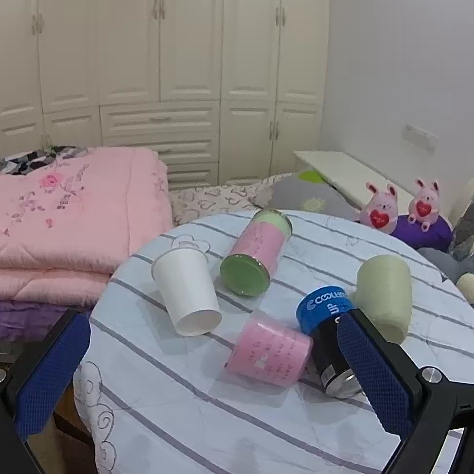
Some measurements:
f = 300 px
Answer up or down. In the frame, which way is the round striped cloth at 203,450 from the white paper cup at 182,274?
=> down
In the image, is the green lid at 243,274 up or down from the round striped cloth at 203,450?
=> up
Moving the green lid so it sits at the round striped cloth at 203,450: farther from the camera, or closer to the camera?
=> closer
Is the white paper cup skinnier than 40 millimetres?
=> no
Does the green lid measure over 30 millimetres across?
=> yes
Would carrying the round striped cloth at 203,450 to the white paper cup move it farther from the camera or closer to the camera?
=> farther
